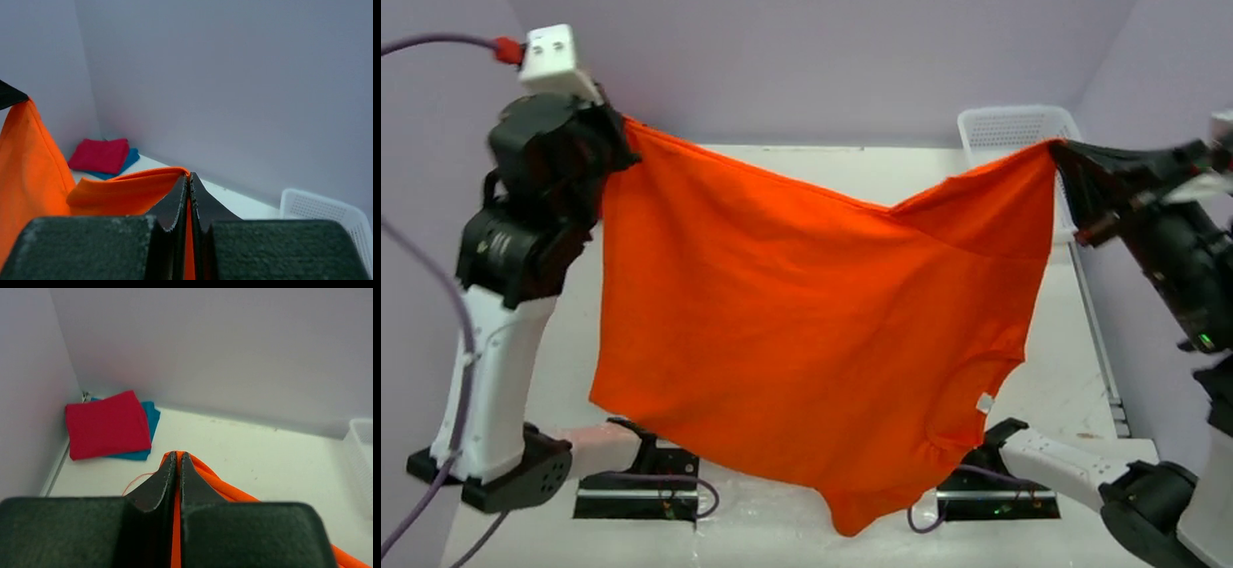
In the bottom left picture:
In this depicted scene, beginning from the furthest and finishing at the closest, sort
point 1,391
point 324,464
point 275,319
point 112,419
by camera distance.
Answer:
1. point 324,464
2. point 112,419
3. point 275,319
4. point 1,391

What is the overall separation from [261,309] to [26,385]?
555 millimetres

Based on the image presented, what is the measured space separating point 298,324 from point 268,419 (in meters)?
0.358

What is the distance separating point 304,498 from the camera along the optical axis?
68.8 cm

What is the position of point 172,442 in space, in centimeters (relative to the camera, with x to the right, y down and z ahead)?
(-5.6, 4.0, 72.9)

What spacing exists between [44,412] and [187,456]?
590 millimetres

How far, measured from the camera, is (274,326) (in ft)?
1.769

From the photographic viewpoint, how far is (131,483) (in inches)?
25.01

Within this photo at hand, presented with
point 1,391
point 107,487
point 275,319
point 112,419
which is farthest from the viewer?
point 112,419

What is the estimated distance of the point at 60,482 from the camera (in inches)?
23.90

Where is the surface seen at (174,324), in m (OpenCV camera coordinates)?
(-0.039, -0.260, 0.559)

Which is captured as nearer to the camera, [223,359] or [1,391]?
[1,391]

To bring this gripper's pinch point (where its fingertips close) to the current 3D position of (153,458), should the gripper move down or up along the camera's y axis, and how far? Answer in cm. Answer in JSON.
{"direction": "down", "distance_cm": 6.3}

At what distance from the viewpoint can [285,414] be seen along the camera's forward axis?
790 mm

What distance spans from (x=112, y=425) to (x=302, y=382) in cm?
57.6

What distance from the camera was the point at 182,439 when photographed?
2.429 feet

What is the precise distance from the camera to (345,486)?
2.403 feet

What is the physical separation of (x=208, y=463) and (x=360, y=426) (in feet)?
1.793

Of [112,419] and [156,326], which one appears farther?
[112,419]

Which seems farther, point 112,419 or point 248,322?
point 112,419

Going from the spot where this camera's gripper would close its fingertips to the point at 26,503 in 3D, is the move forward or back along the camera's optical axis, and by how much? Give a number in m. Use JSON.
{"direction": "back", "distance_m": 0.115}

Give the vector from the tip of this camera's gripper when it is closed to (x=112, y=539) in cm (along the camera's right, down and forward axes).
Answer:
(-0.3, -0.9, -11.6)

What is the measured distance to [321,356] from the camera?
1.958 ft

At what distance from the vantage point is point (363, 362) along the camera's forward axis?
1.958 ft

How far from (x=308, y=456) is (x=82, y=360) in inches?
31.33

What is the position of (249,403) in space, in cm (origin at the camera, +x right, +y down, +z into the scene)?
(19.9, -8.9, 76.2)

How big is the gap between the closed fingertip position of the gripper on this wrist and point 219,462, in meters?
0.581
